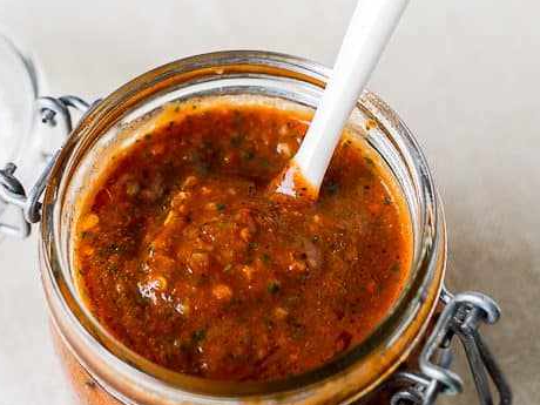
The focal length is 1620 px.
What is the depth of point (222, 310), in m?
0.319
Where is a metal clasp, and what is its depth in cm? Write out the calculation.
Location: (15, 187)
Opposite edges: (4, 233), (68, 95)
Span in pixels = sqrt((68 - 4)^2 + (233 - 95)^2) = 152 px
Real span ≈ 3.4 cm
Distance from the camera = focal length * real span / span in pixels = 1620 * 3.4 / 152 = 36.2 cm
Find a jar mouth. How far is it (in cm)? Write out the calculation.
Location: (224, 82)
Opposite edges: (48, 195), (443, 230)
Span in pixels = sqrt((443 - 48)^2 + (230 - 195)^2) = 397 px
Real span ≈ 8.2 cm
Distance from the camera = focal length * real span / span in pixels = 1620 * 8.2 / 397 = 33.5 cm
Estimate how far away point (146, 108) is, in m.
0.358
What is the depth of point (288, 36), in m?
0.450
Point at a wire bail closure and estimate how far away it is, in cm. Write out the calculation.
Location: (432, 352)
Opposite edges: (9, 162), (510, 398)
Span in pixels = sqrt((510 - 9)^2 + (398 - 162)^2) = 554 px
Real span ≈ 10.7 cm
Distance from the camera = focal length * real span / span in pixels = 1620 * 10.7 / 554 = 31.3 cm
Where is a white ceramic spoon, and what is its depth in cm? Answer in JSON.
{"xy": [376, 18], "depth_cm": 31.4}
